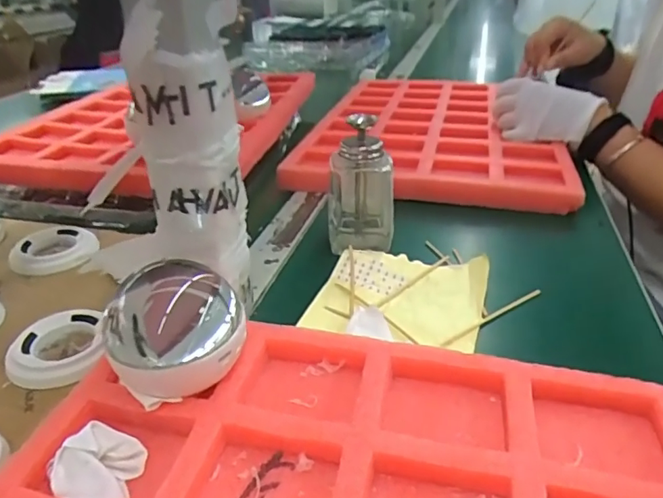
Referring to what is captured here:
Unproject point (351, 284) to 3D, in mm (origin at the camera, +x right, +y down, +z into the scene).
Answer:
(16, 29, 424)

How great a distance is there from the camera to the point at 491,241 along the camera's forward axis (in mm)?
547

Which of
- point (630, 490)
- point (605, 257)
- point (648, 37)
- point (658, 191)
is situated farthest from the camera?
point (648, 37)

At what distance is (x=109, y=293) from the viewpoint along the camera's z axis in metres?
0.391

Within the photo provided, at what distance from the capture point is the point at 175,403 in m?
0.282

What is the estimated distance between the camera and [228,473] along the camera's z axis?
0.261 meters

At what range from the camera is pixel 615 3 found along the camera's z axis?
93.78 inches

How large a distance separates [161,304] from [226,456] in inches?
3.49

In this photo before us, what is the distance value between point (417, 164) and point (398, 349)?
360 millimetres

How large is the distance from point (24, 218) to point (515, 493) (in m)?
0.517

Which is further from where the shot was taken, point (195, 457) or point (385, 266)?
point (385, 266)

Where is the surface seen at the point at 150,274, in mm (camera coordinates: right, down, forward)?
(-104, 15, 300)

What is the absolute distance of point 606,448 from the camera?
266mm

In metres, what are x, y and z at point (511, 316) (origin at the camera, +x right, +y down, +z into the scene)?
(0.199, 0.074, 0.575)

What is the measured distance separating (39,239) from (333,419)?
352 mm

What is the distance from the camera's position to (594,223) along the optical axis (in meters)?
0.527

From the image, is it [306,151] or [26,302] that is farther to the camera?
[306,151]

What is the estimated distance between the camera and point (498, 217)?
551 mm

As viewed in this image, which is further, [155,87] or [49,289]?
[49,289]

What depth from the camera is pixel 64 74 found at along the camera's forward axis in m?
1.133

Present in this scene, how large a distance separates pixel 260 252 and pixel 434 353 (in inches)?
8.69

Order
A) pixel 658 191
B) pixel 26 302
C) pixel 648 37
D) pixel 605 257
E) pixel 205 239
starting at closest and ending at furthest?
pixel 205 239 < pixel 26 302 < pixel 605 257 < pixel 658 191 < pixel 648 37

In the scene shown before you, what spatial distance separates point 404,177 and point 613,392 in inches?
13.31
